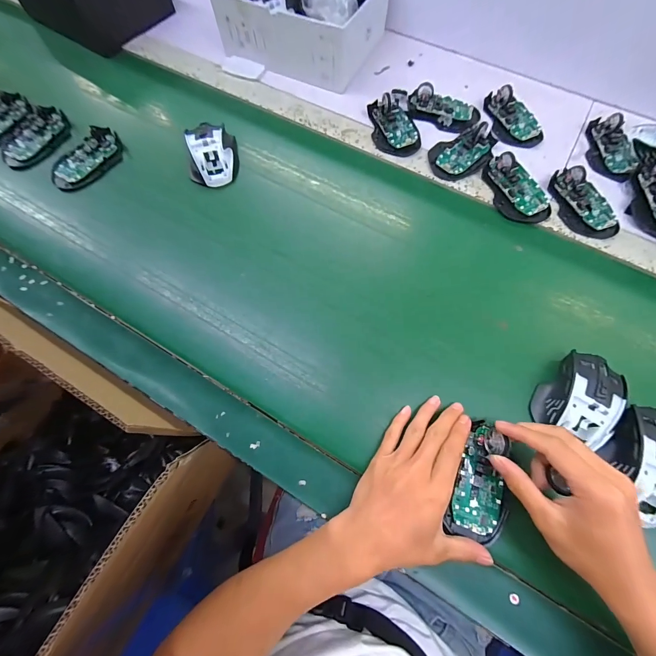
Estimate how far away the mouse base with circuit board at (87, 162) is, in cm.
44.5
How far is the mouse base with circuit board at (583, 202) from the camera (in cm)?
41.2
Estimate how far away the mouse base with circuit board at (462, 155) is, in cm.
44.5
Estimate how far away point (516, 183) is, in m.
0.403
